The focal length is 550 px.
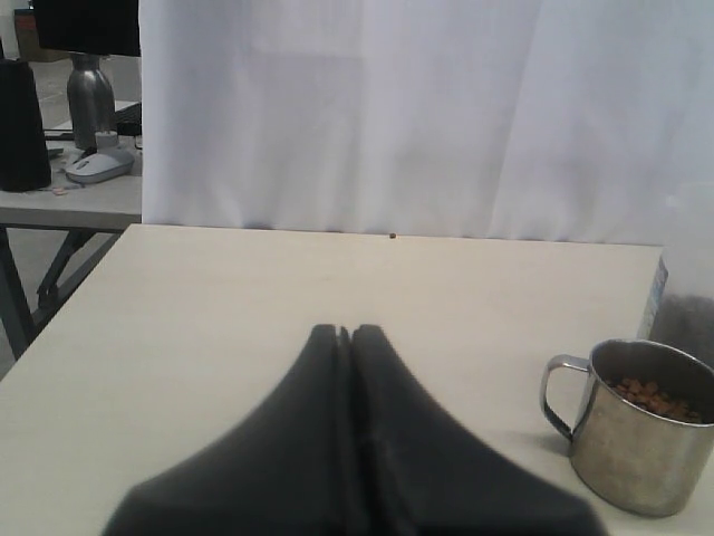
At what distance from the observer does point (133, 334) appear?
47.8 centimetres

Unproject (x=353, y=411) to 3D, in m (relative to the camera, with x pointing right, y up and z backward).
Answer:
(0.000, -0.030, -0.099)

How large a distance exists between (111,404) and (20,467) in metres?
0.067

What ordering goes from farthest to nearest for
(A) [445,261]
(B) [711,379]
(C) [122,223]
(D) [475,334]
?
1. (C) [122,223]
2. (A) [445,261]
3. (D) [475,334]
4. (B) [711,379]

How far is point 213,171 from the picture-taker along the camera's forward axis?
652 mm

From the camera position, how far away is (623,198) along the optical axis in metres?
0.678

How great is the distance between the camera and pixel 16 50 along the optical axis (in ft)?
15.830

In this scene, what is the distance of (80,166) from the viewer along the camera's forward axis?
32.36 inches

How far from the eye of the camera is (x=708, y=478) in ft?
1.216

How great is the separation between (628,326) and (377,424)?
52.9cm

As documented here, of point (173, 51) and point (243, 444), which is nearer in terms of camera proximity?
point (243, 444)

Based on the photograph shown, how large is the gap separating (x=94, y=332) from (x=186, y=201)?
0.230 meters

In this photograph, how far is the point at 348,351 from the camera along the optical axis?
10.0 centimetres

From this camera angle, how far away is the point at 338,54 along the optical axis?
596 mm

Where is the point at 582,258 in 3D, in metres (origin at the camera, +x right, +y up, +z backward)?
(0.274, -0.018, -0.664)

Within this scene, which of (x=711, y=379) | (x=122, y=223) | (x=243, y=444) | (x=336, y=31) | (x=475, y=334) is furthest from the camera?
(x=122, y=223)

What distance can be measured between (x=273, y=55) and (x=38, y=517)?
0.464 m

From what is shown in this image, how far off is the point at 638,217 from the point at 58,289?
92.0 centimetres

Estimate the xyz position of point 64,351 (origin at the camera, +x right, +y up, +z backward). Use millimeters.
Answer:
(-237, -88, -453)

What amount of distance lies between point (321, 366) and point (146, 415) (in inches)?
13.64

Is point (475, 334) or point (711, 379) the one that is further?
point (475, 334)

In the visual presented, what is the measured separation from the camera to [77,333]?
475 millimetres
